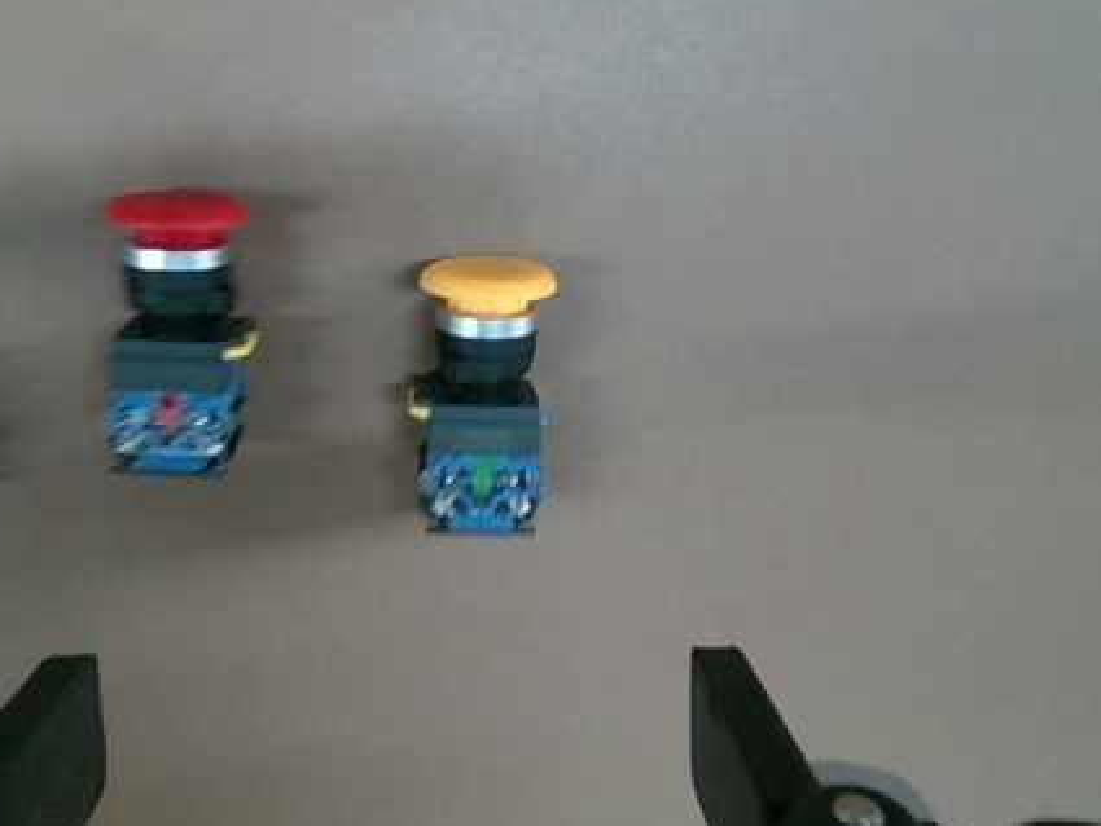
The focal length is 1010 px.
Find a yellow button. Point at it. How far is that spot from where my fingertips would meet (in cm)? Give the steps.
Where the fingertips would meet: at (396, 669), depth ≈ 16.4 cm
Yellow button: at (475, 286), depth ≈ 28.5 cm
Ahead = object depth − fingertip depth = 28.5 − 16.4 = 12.1 cm
Right of the fingertips ≈ 1.5 cm
Down from the fingertips ≈ -6.5 cm
Total distance = √(ahead² + right² + down²) = √(12.1² + 1.5² + (-6.5)²) = 13.8 cm
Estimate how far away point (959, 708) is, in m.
0.35
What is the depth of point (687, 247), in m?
0.31
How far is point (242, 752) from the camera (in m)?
0.34
